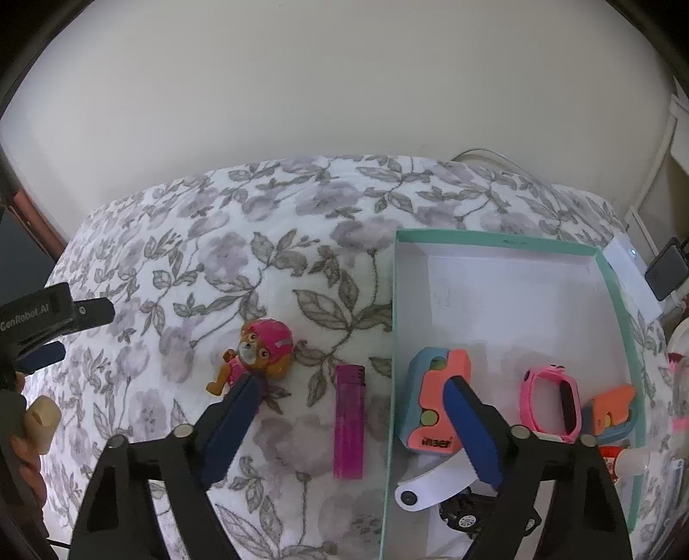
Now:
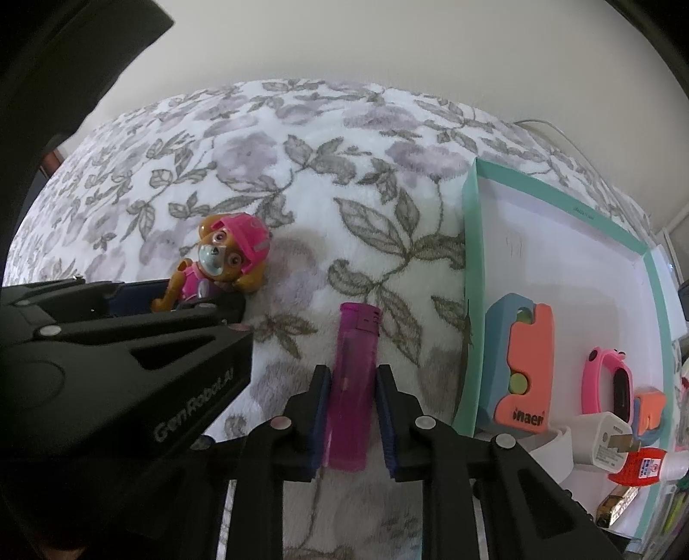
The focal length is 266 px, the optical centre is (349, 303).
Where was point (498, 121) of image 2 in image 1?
[436, 164]
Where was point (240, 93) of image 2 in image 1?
[211, 185]
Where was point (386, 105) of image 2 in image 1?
[331, 181]
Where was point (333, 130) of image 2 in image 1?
[288, 221]
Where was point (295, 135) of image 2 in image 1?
[259, 232]
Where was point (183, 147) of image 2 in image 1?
[174, 248]
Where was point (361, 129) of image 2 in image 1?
[310, 216]
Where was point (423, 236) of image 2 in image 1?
[362, 309]
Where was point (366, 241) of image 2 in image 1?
[318, 322]
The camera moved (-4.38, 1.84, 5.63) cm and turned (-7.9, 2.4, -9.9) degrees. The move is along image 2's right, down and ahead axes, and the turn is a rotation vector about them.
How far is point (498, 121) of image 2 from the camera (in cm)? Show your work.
Same point in image 1: (436, 164)
Lens distortion: too large to triangulate
Estimated depth ≈ 22.9 cm
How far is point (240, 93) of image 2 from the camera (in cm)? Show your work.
Same point in image 1: (211, 185)
Lens distortion: too large to triangulate
Estimated depth ≈ 25.8 cm
